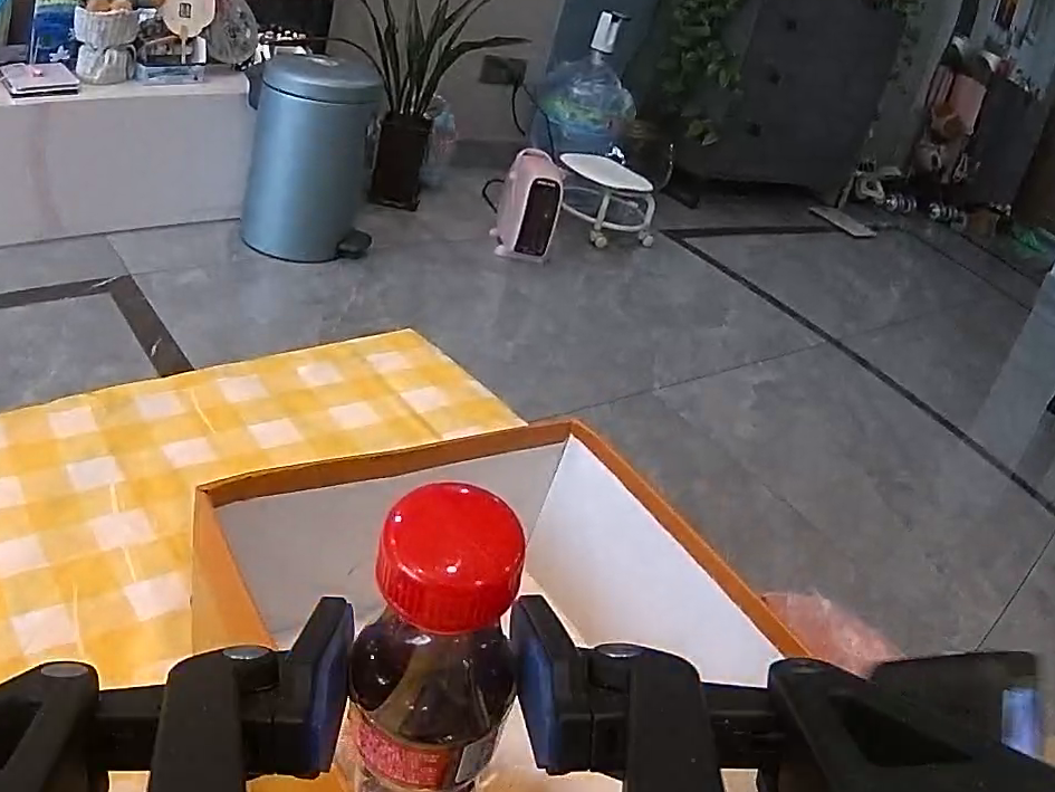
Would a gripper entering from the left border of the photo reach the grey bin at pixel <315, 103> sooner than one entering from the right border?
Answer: yes
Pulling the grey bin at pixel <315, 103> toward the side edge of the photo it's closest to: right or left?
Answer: left
